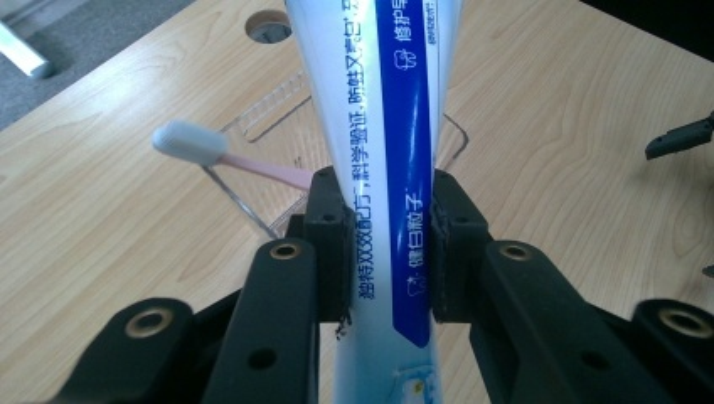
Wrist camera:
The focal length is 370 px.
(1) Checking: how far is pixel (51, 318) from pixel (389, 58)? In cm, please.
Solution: 29.2 cm.
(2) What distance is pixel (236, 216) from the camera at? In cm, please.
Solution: 28.1 cm.
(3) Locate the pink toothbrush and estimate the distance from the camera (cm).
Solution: (213, 155), 16.4 cm
